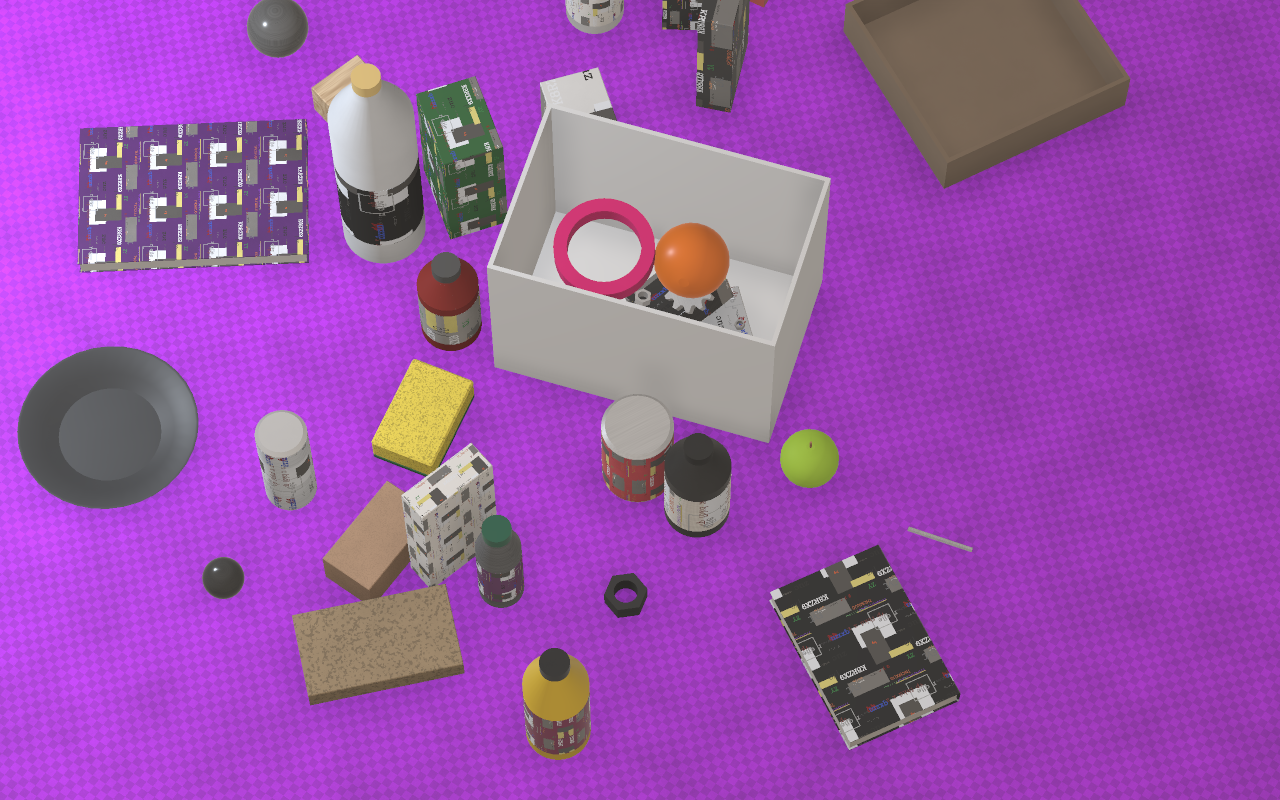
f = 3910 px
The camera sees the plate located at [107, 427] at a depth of 4.07m.
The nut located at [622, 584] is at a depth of 3.98m.
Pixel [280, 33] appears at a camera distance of 4.22m.
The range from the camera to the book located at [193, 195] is 4.18m.
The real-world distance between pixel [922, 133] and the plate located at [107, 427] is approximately 0.92m.
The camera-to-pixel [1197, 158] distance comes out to 4.22m.
